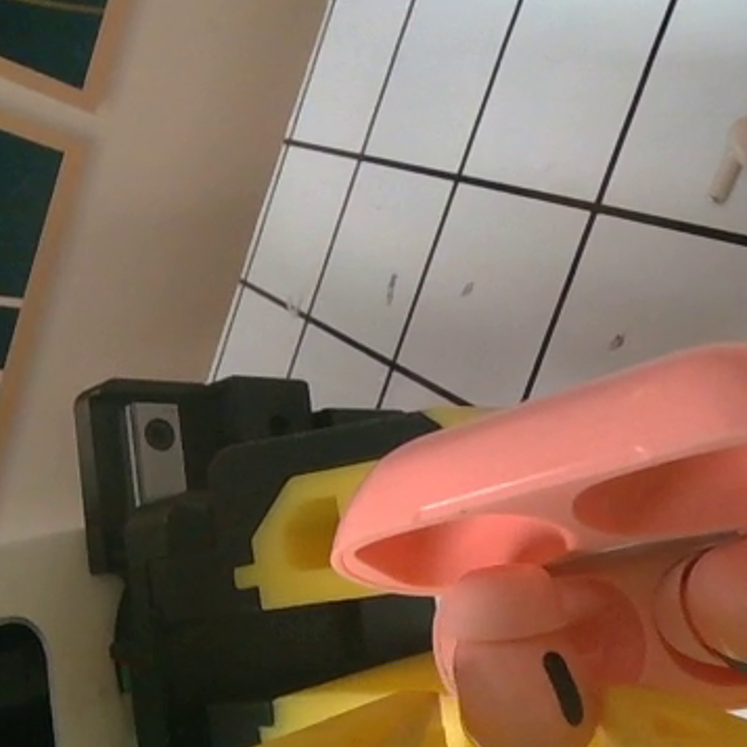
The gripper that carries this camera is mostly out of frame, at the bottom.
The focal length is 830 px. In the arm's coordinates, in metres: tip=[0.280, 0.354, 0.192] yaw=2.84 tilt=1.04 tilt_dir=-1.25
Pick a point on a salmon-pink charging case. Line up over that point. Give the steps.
Salmon-pink charging case: pixel (618, 505)
Spot straight below the gripper: (517, 730)
Offset right in the image ≈ 0.013 m
Offset up in the image ≈ 0.024 m
Image right, in the arm's axes = (cos(yaw), sin(yaw)) = (cos(2.84), sin(2.84)) = (-0.955, 0.297)
Image up, in the arm's axes = (-sin(yaw), cos(yaw)) = (-0.297, -0.955)
Move = offset right × image right + offset up × image up = 0.013 × (-0.955, 0.297) + 0.024 × (-0.297, -0.955) = (-0.020, -0.019) m
New position = tip + move = (0.280, 0.354) + (-0.020, -0.019) = (0.260, 0.335) m
Distance to move = √((-0.020)² + (-0.019)²) = 0.028 m
Already lined up (within 0.02 m)? 0.028 ≥ 0.02, so no
